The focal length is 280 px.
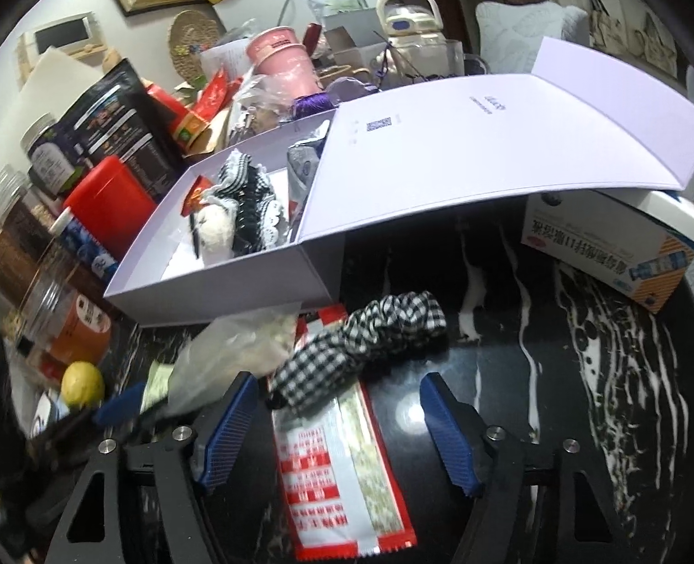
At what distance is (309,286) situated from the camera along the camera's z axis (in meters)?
0.16

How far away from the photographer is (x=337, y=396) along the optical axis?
131 millimetres

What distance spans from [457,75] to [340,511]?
38.3 cm

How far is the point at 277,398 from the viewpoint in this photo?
12.1 cm

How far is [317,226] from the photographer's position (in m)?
0.13

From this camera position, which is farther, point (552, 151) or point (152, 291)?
point (152, 291)

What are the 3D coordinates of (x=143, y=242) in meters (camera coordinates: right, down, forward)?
(-0.223, -0.047, 0.249)

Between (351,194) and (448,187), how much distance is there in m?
0.05

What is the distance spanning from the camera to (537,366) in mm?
116

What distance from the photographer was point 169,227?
288 millimetres

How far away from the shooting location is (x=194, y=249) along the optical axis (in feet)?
0.59

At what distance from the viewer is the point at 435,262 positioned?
0.18 metres

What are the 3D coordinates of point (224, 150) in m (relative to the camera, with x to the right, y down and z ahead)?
(-0.154, -0.170, 0.305)

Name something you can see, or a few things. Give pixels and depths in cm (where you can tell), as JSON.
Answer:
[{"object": "medicine carton", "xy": [619, 253]}, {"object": "box lid", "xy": [482, 139], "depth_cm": 12.8}, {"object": "black-and-white checked scrunchie", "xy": [359, 345], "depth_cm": 12.3}, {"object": "red-and-white packet", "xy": [341, 473], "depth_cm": 10.7}]

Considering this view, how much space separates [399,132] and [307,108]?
171 millimetres

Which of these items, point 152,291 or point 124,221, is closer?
point 152,291

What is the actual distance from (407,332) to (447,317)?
3.8 centimetres
